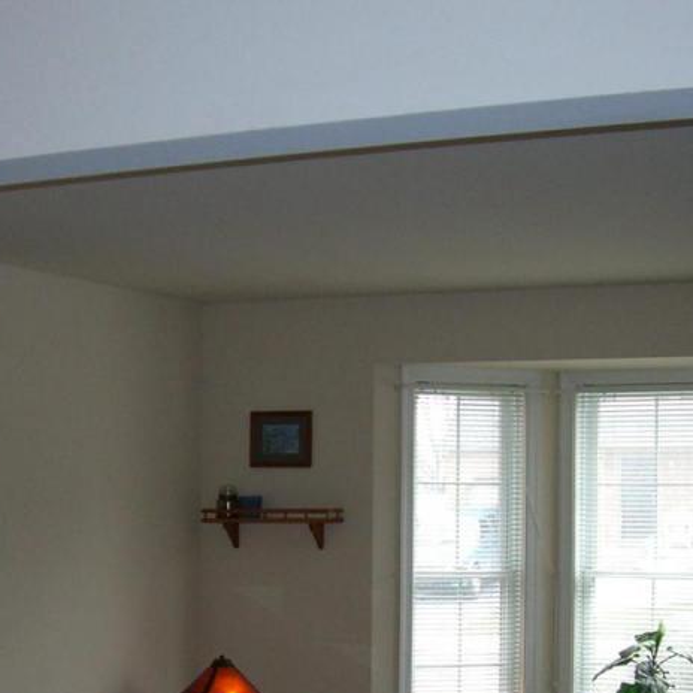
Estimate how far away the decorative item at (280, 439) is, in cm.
708.1
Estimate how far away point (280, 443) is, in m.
7.066
